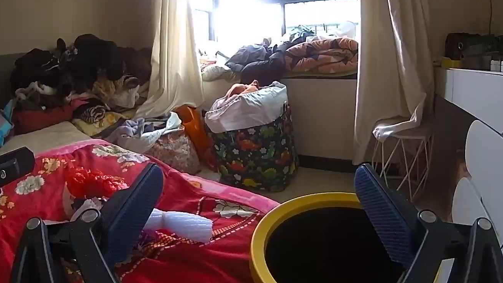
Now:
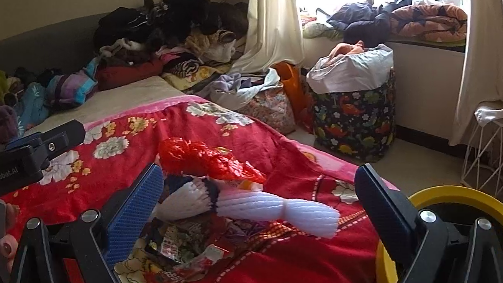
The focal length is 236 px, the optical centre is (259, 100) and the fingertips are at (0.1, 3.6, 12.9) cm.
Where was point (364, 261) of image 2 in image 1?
[245, 262]
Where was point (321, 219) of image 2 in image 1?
[194, 226]
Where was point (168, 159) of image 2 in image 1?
[73, 184]
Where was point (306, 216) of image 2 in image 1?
[181, 223]
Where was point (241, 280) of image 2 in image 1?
[138, 280]
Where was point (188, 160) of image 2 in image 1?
[87, 184]
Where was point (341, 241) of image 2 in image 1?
[221, 247]
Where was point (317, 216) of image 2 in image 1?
[190, 223]
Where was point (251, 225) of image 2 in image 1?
[142, 236]
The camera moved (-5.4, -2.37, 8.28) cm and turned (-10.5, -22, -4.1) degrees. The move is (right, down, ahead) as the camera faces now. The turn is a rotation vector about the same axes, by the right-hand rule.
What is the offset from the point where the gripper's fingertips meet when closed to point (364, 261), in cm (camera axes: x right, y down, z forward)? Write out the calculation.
Same point in image 1: (245, 262)
Lens distortion: too large to triangulate
Depth by eye ≈ 22.9 cm
Right of the camera ≈ 13.5 cm
Down from the camera ≈ 20.8 cm
Offset = (right, down, depth) − fingertips = (13.5, 20.8, 22.9) − (0.1, 3.6, 12.9) = (13.4, 17.2, 10.0) cm
Between the fingers? no
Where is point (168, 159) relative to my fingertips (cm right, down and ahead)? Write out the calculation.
Same point in image 1: (73, 184)
Lens distortion: too large to triangulate
Depth by eye ≈ 29.0 cm
Right of the camera ≈ -12.1 cm
Down from the camera ≈ 7.8 cm
Offset = (right, down, depth) − fingertips = (-12.1, 7.8, 29.0) − (0.1, 3.6, 12.9) = (-12.2, 4.2, 16.1) cm
Between the fingers? no
